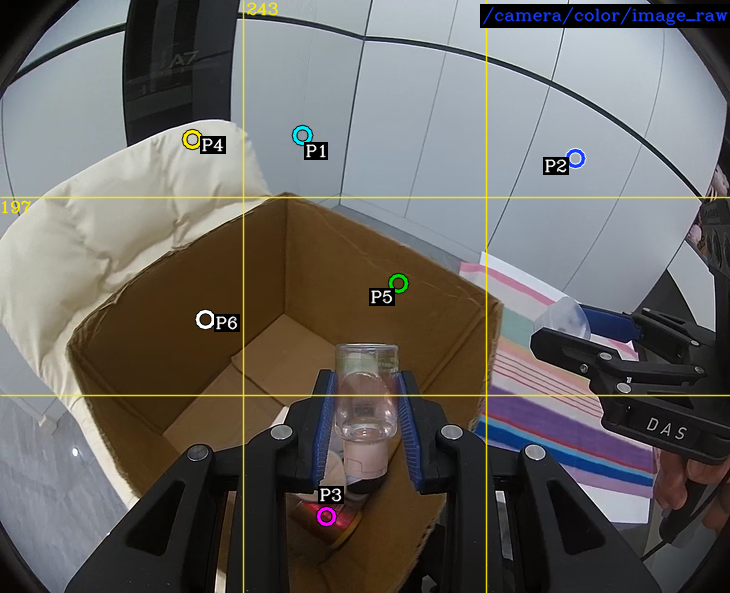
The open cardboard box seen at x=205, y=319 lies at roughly 0.284 meters from the camera.
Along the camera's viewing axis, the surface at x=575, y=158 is 0.787 meters out.
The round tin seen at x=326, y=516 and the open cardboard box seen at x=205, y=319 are 0.249 meters apart.
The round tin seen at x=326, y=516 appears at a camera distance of 0.222 meters.
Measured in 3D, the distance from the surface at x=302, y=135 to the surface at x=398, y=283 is 1.087 meters.
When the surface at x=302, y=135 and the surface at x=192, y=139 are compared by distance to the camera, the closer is the surface at x=192, y=139.
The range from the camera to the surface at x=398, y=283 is 0.305 meters.
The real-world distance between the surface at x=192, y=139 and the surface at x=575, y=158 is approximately 1.298 meters.
